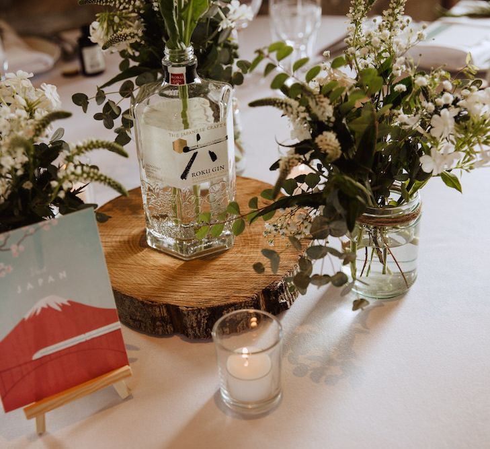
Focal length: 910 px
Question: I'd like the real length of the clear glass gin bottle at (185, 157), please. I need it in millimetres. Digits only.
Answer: 214

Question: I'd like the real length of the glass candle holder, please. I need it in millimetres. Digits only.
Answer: 93

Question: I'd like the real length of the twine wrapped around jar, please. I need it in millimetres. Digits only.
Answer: 60

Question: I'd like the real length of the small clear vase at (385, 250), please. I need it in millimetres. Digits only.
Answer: 110

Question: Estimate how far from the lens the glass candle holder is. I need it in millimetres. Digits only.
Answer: 811

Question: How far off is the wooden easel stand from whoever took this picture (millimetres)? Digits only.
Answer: 813

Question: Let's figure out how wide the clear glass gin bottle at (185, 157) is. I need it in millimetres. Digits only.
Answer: 98

